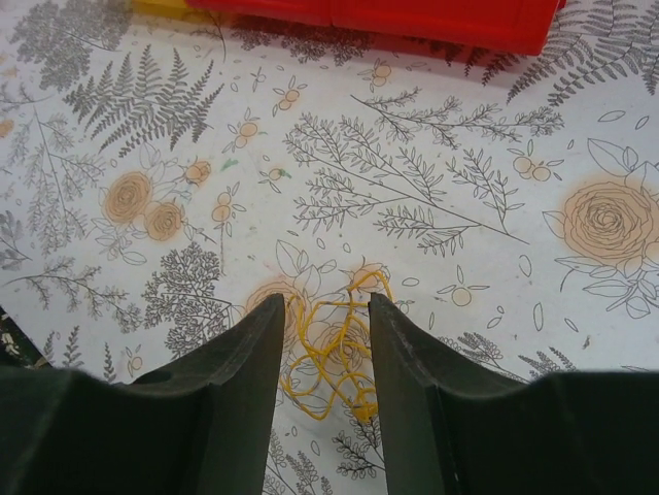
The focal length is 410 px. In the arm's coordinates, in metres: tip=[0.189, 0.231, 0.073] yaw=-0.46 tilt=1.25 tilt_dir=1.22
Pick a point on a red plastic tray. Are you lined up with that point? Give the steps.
Red plastic tray: pixel (505, 25)
Where the gripper would land if it went straight down: (363, 331)
Gap right in the image ≈ 0.083 m
Gap up in the image ≈ 0.141 m
Image right, in the arm's axes = (cos(yaw), sin(yaw)) = (cos(-0.46), sin(-0.46)) = (0.896, -0.444)
Image up, in the arm's axes = (-sin(yaw), cos(yaw)) = (0.444, 0.896)
Move = gap right · image right + gap up · image up = 0.083 · (0.896, -0.444) + 0.141 · (0.444, 0.896) = (0.137, 0.089) m
Goal = tip + move = (0.189, 0.231) + (0.137, 0.089) = (0.326, 0.320) m
Length of the move = √(0.137² + 0.089²) = 0.163 m
Lined up (within 0.02 m)? 0.163 ≥ 0.02, so no
